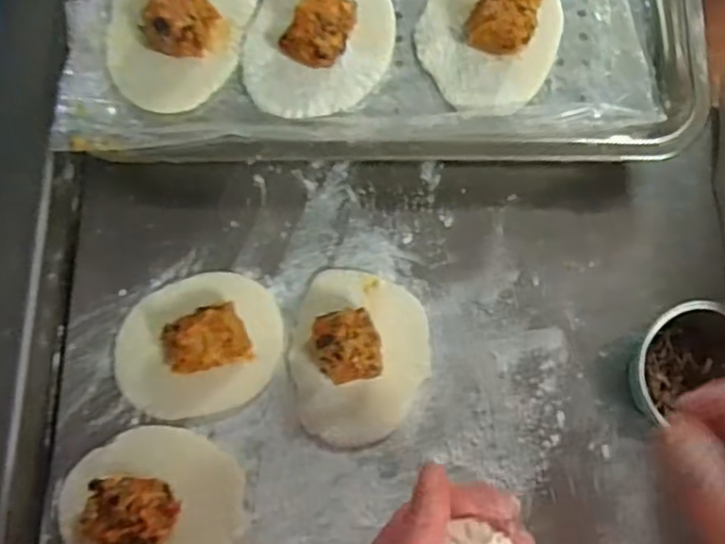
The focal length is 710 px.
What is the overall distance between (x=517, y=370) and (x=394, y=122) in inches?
6.73

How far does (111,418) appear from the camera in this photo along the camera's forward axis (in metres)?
0.43

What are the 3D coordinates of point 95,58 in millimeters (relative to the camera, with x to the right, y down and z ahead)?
(-165, -132, 445)

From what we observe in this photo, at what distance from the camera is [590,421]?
1.427ft

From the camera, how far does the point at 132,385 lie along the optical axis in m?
0.43

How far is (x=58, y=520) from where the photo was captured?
1.376 feet

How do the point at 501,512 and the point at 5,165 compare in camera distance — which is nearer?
the point at 501,512

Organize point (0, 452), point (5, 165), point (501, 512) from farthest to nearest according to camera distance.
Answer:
1. point (5, 165)
2. point (0, 452)
3. point (501, 512)

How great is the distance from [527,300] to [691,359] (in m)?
0.10

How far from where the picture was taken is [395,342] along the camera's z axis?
0.44 meters

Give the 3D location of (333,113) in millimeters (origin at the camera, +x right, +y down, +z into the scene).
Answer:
(-18, -99, 443)

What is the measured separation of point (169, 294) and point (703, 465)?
1.031 ft

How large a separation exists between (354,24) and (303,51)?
0.148ft

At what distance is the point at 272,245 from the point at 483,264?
13.7cm

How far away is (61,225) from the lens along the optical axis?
0.45 m

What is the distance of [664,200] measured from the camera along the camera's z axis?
47.4 cm

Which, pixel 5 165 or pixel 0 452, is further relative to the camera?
pixel 5 165

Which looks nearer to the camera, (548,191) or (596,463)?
(596,463)

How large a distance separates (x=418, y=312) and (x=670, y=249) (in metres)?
0.17

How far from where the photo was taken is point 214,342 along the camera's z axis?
0.42 metres

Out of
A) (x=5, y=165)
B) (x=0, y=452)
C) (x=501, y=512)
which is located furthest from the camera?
(x=5, y=165)

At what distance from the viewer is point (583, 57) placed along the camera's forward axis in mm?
450

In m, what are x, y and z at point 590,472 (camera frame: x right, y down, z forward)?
(0.138, 0.121, 0.427)
